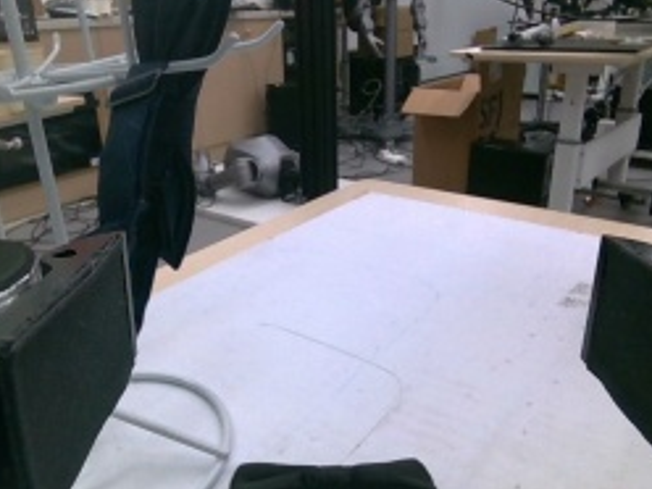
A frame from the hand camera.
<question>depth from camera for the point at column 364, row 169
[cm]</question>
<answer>308.1 centimetres</answer>
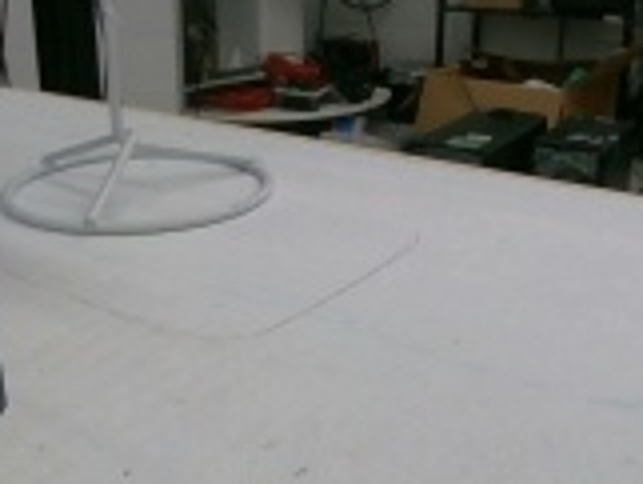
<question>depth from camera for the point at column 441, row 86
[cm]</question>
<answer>267.7 centimetres</answer>
